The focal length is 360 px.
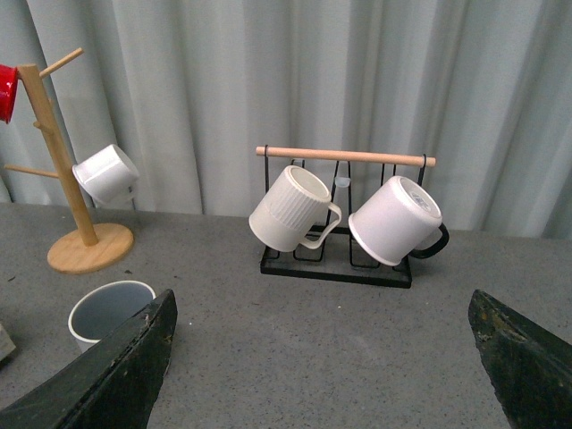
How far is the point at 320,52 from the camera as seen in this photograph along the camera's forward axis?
539 mm

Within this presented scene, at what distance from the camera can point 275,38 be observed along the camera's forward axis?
0.531m

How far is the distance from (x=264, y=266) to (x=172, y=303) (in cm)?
45.5

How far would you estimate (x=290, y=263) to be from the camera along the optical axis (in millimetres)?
563

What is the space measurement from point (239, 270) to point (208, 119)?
10.45 inches

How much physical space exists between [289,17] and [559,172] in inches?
19.65

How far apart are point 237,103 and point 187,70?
96 mm

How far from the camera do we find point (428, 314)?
0.475 m

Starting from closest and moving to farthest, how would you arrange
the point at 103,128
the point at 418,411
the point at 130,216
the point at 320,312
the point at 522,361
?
1. the point at 522,361
2. the point at 418,411
3. the point at 320,312
4. the point at 103,128
5. the point at 130,216

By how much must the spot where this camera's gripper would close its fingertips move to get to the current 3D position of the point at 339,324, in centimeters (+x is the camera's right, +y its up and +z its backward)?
(6.0, -11.5, -35.9)

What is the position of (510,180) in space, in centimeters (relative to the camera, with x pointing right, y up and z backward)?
(40.8, 6.9, -64.2)

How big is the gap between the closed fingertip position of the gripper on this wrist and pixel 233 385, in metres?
0.332

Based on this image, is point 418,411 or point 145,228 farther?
point 145,228

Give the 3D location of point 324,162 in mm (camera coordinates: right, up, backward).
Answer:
(58, 86, -542)

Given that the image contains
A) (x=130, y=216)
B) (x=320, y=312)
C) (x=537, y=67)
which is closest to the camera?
(x=320, y=312)

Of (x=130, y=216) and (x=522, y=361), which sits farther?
(x=130, y=216)

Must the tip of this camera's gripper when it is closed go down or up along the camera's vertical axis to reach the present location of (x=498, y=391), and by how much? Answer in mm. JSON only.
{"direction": "down", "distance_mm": 20}

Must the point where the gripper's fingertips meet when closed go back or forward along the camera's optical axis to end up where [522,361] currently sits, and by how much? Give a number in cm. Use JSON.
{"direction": "back", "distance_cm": 2.1}

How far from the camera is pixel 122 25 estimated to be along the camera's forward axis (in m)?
0.510

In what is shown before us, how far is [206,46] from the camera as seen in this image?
0.545 meters

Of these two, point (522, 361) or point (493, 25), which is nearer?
point (522, 361)

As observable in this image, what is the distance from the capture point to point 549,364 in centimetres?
7.2

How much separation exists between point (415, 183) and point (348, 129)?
168mm

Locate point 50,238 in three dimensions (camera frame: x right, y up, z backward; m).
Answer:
(-0.423, -0.035, -0.632)

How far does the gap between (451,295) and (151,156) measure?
1.787ft

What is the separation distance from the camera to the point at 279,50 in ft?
1.776

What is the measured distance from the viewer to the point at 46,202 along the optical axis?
2.428 feet
